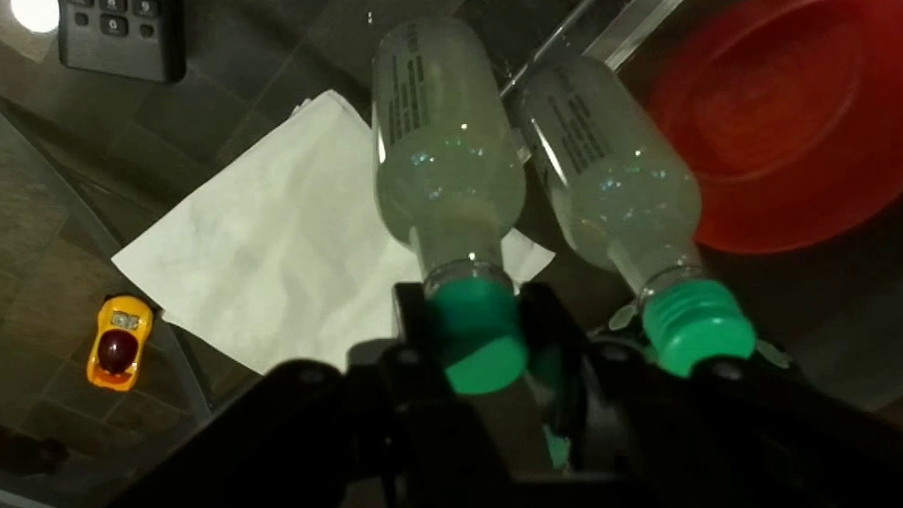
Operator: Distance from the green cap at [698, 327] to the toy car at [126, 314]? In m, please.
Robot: 0.293
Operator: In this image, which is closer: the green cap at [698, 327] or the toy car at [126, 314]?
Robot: green cap
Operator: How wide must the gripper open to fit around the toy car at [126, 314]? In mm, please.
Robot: 27
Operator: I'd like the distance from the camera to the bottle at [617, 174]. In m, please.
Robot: 0.226
